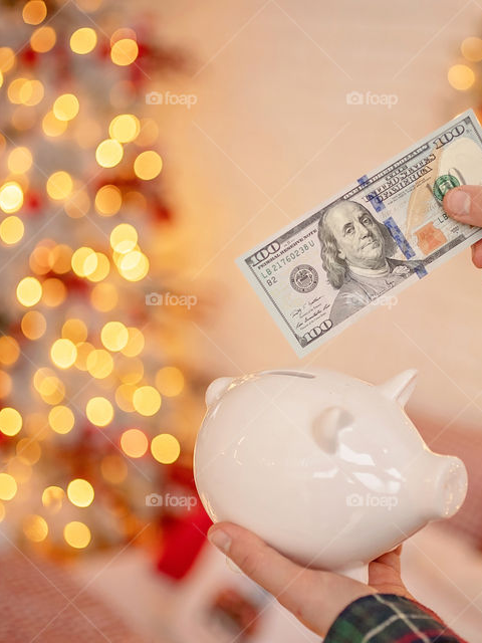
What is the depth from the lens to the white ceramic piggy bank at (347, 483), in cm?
80.7
